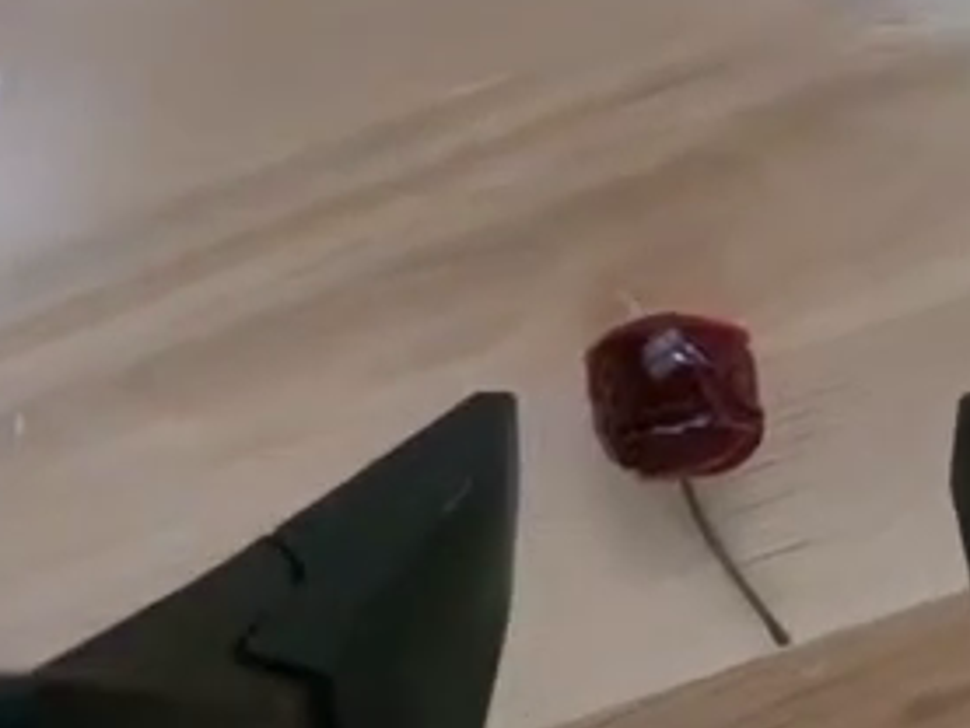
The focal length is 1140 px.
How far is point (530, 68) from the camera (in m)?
0.129
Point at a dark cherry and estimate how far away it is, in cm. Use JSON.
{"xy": [674, 393], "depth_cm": 12.7}
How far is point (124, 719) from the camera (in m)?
0.040
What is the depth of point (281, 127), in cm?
12.7
